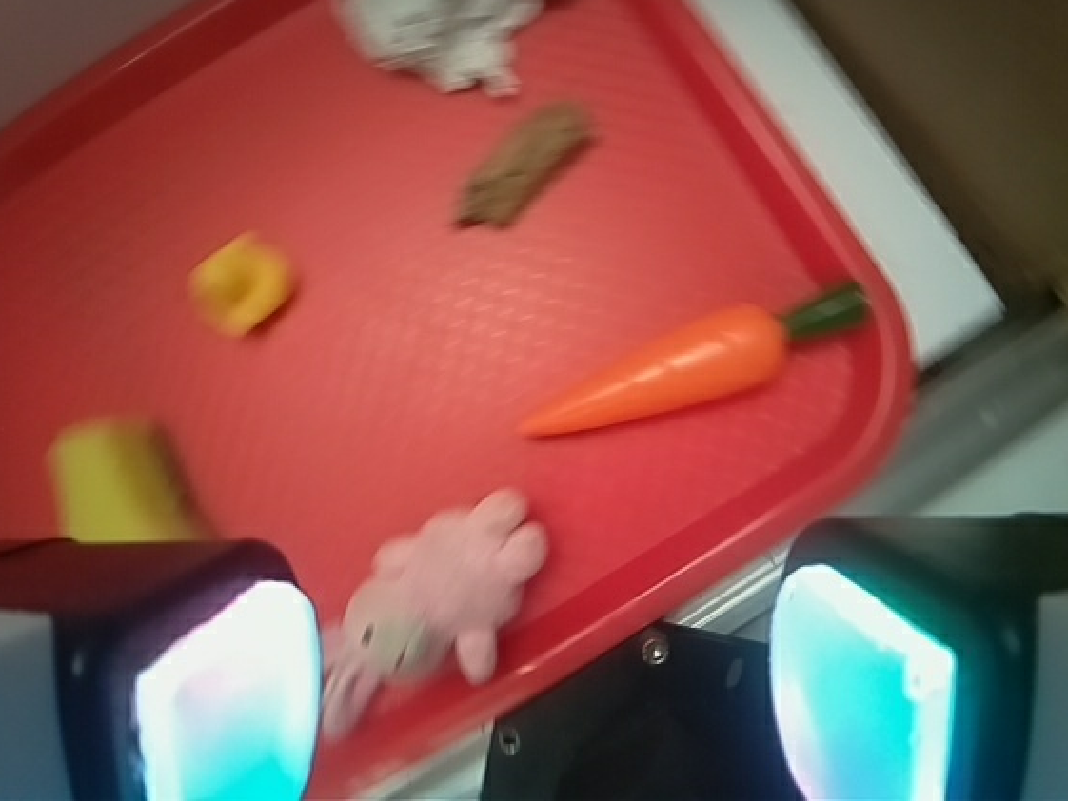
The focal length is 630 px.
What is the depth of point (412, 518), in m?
0.233
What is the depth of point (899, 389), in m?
0.215
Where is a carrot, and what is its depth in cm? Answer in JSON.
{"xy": [676, 366], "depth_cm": 21.5}
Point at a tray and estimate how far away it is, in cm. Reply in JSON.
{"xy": [781, 202], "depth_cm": 23.4}
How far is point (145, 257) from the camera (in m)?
0.252
